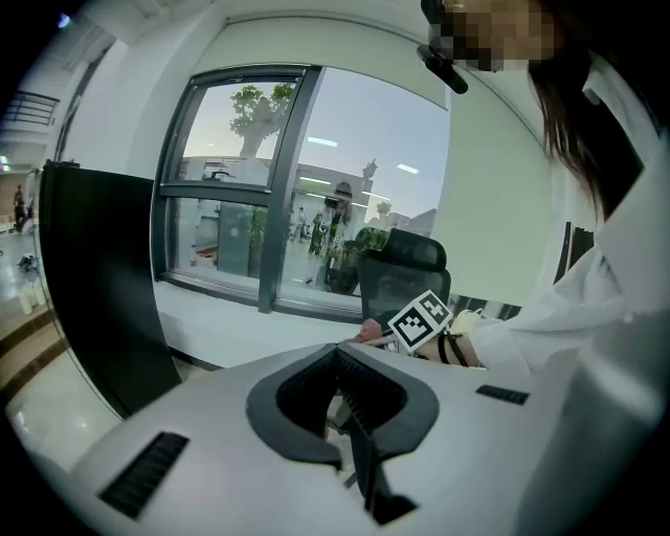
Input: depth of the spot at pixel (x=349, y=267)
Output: 37.5 inches.
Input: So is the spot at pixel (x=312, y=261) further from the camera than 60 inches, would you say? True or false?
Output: False.
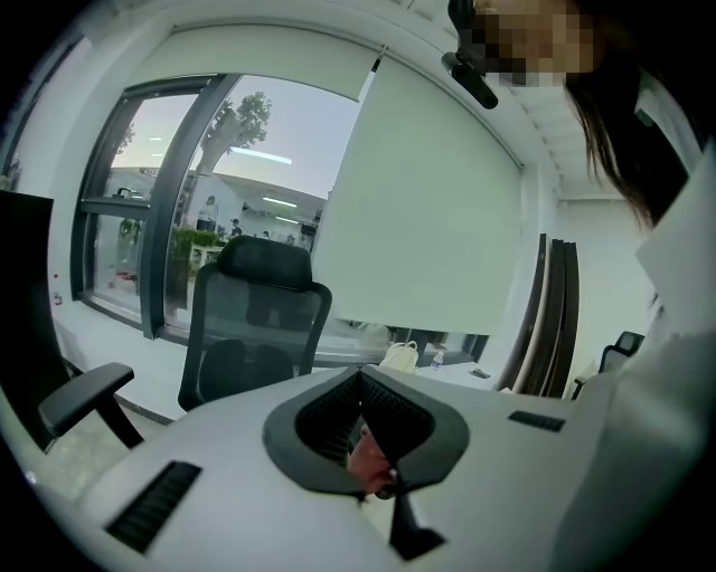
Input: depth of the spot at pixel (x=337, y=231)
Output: 29.7 inches.
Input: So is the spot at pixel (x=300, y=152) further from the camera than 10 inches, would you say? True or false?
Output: True.
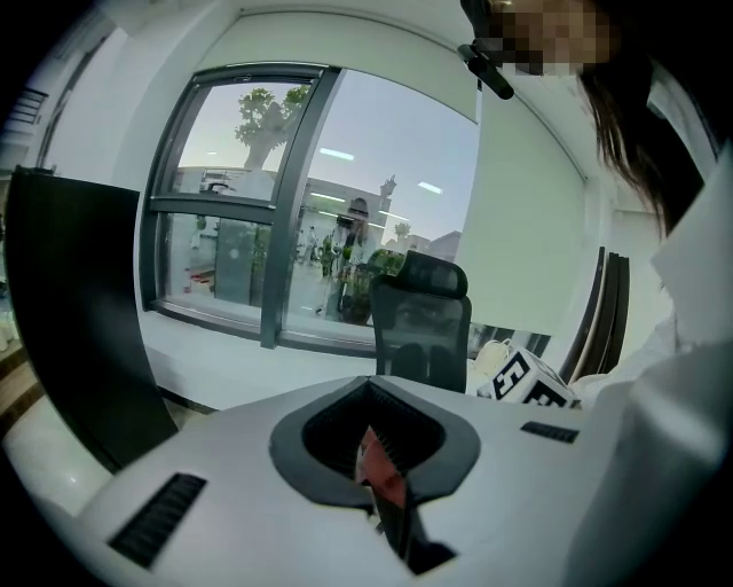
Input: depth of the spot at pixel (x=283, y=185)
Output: 26.0 inches.
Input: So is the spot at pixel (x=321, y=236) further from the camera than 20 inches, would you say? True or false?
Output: True.
